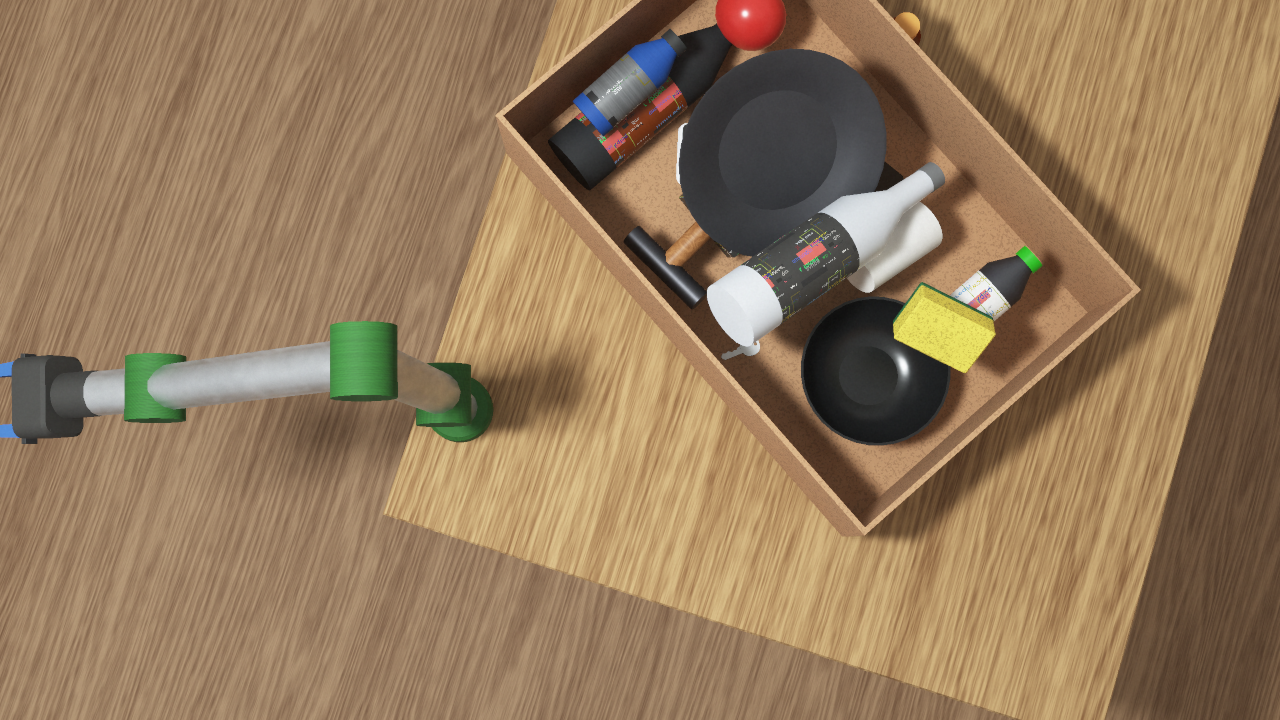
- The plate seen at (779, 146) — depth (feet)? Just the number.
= 5.6
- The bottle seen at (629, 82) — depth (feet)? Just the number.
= 5.7
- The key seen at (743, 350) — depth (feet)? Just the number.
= 6.1
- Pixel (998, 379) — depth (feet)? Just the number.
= 6.1
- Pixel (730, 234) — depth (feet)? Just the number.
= 5.7
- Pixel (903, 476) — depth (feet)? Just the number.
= 6.0
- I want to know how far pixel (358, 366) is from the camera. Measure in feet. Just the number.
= 4.4
